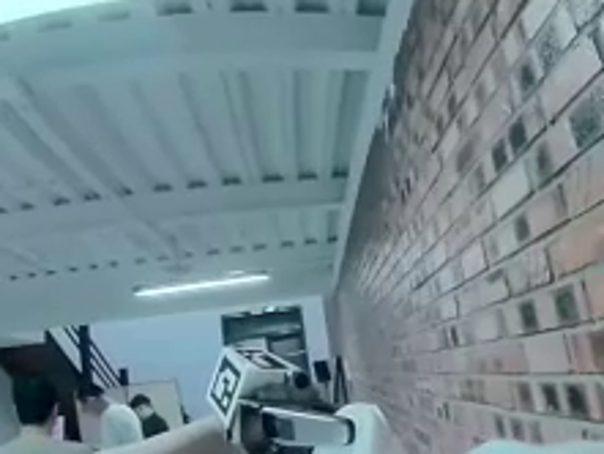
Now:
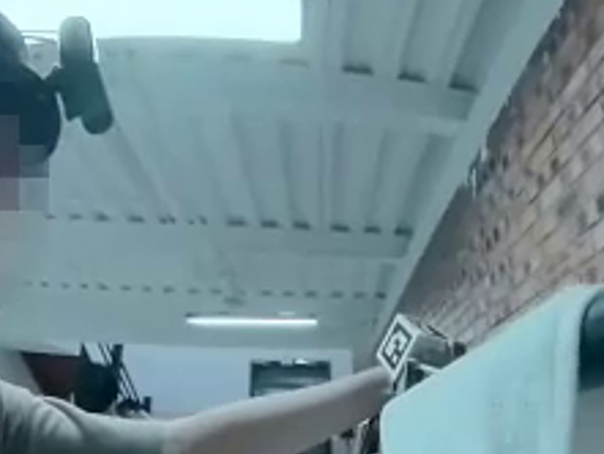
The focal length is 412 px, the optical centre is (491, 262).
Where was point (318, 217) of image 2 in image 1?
[246, 170]
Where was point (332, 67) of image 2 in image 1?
[219, 9]
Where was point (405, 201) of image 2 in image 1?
[335, 141]
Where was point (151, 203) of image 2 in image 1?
[70, 183]
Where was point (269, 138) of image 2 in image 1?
[172, 96]
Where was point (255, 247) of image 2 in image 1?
[187, 210]
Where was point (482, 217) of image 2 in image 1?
[395, 164]
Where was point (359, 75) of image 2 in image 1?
[252, 13]
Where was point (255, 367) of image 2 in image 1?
[228, 321]
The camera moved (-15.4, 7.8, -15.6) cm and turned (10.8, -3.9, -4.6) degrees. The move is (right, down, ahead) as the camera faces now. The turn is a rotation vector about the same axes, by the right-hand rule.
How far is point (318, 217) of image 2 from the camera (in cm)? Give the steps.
In image 1: (246, 170)
Lens distortion: too large to triangulate
Depth by eye ≈ 265.5 cm
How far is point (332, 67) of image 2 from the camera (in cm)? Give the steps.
In image 1: (219, 9)
Lens distortion: too large to triangulate
Depth by eye ≈ 155.0 cm
